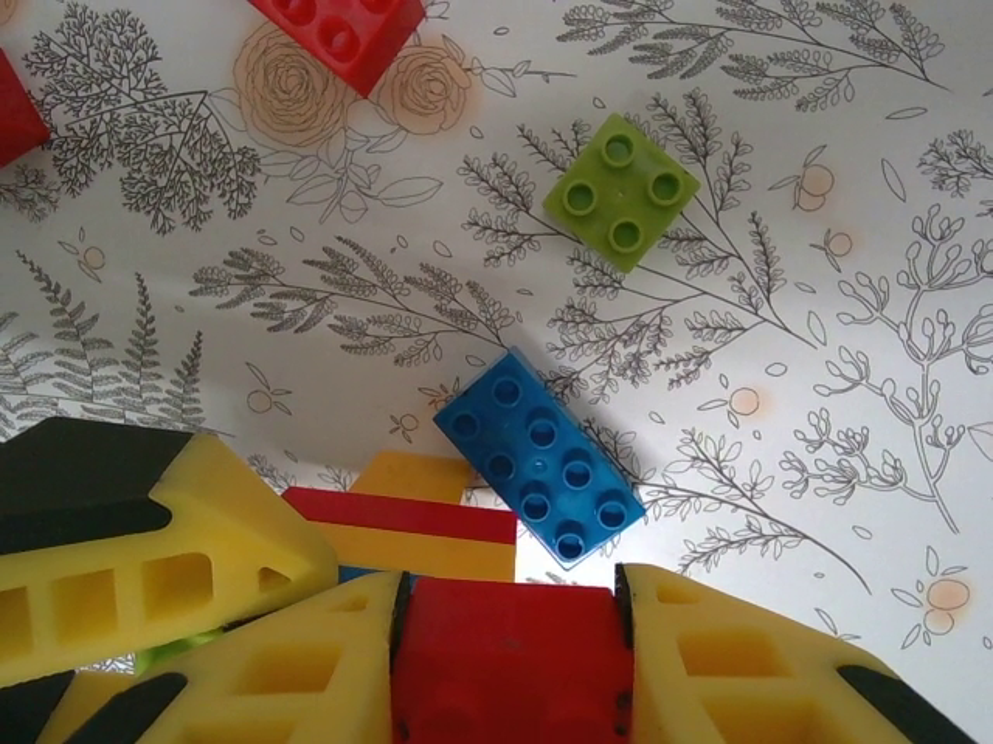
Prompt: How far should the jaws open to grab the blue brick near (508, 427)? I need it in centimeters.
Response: 3.2 cm

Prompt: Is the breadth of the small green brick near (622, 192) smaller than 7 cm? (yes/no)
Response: yes

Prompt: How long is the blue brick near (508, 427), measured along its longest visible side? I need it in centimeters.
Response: 6.2 cm

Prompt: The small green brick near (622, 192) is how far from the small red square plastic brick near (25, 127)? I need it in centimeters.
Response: 18.9 cm

